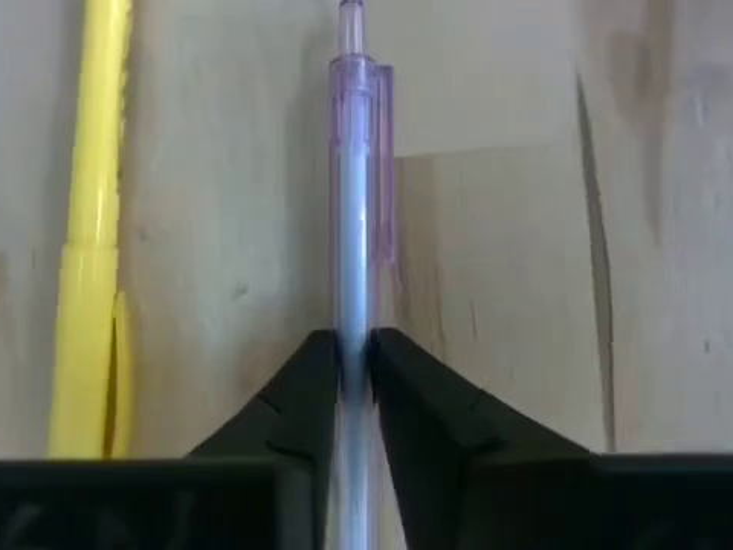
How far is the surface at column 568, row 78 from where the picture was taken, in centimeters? Approx. 10.7 centimeters
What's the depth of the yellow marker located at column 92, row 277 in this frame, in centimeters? Approx. 9.2 centimeters
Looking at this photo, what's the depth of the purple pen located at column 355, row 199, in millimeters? Approx. 98 millimeters
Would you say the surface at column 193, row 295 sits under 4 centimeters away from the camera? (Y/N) N
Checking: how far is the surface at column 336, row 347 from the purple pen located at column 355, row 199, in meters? Approx. 0.029 meters
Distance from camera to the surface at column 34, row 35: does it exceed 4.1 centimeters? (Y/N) Y
